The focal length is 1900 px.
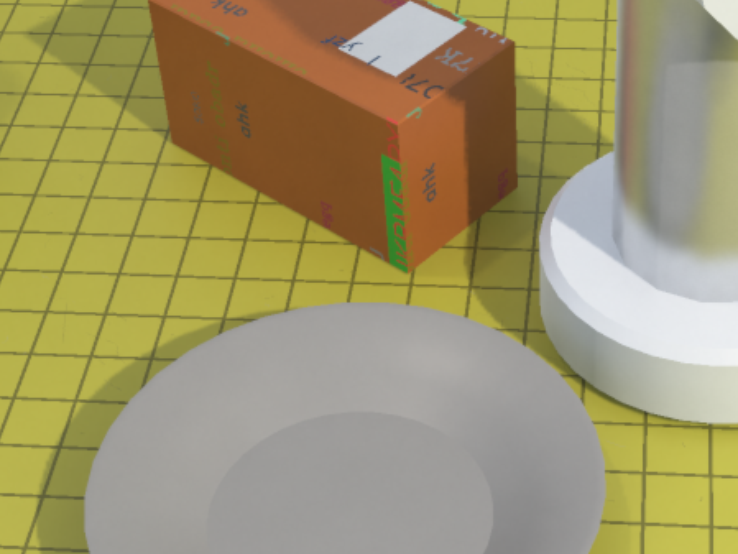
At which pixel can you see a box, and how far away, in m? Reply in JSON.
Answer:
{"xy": [339, 96], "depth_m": 0.670}

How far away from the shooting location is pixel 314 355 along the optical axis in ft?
2.143

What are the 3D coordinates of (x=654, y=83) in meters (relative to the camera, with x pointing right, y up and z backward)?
(0.089, 0.060, -0.583)

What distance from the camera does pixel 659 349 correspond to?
2.025 feet

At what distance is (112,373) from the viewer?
67.3 cm

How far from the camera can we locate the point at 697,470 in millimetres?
620

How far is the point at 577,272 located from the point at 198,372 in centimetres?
13.3

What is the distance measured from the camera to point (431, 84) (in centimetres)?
67.0

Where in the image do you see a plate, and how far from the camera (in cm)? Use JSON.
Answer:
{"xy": [345, 485], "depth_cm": 62.1}

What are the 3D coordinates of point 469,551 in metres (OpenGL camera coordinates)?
(0.032, -0.086, -0.597)

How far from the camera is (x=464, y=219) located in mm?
714

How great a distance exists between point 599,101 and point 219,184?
15.9cm

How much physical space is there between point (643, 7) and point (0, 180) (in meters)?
0.300

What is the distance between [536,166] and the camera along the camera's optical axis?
74.4 cm

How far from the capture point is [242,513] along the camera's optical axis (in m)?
0.616
